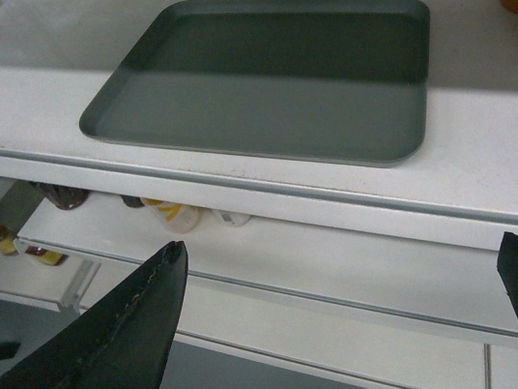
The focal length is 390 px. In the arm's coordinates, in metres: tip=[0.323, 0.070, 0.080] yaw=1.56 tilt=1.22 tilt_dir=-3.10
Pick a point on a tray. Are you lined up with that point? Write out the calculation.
Tray: pixel (247, 101)
Spot straight below the gripper: (358, 383)
Offset right in the image ~ -0.095 m
Offset up in the image ~ 0.256 m
Image right, in the arm's axes = (cos(yaw), sin(yaw)) = (cos(1.56), sin(1.56)) = (0.011, 1.000)
Image up, in the arm's axes = (-sin(yaw), cos(yaw)) = (-1.000, 0.011)
Move = offset right * image right + offset up * image up = -0.095 * (0.011, 1.000) + 0.256 * (-1.000, 0.011) = (-0.257, -0.092) m
Target = tip + move = (0.323, 0.070) + (-0.257, -0.092) = (0.066, -0.022) m
Distance to move = sqrt((-0.257)**2 + (-0.092)**2) = 0.273 m
Lined up (within 0.02 m)? 0.273 >= 0.02, so no
